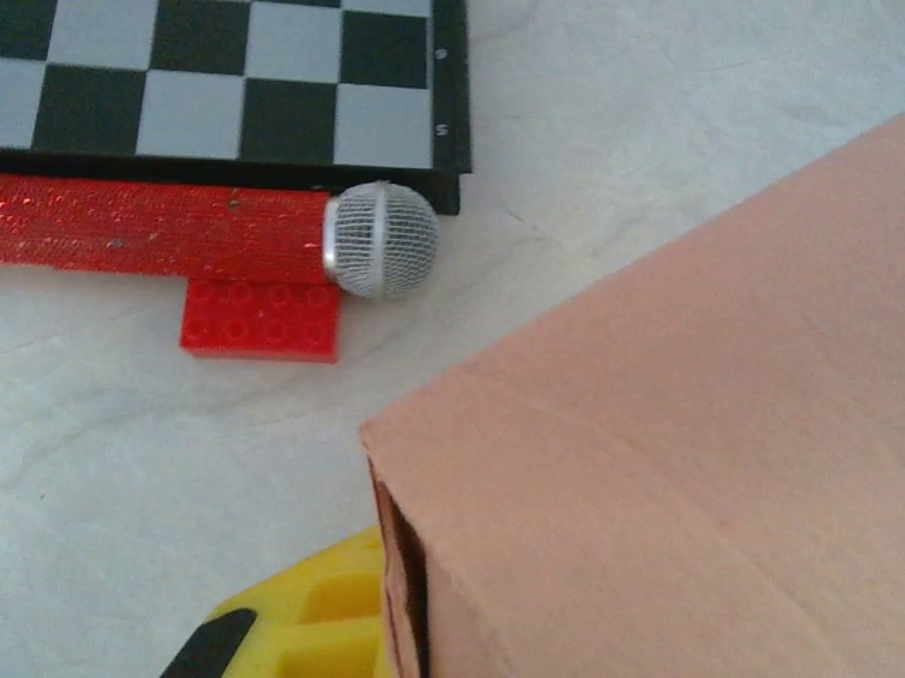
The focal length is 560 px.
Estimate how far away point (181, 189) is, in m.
0.224
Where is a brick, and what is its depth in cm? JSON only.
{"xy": [262, 318], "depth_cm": 23.3}
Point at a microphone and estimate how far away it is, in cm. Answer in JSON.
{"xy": [228, 233], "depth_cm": 22.2}
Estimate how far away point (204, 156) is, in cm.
22.6
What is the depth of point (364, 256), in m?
0.219
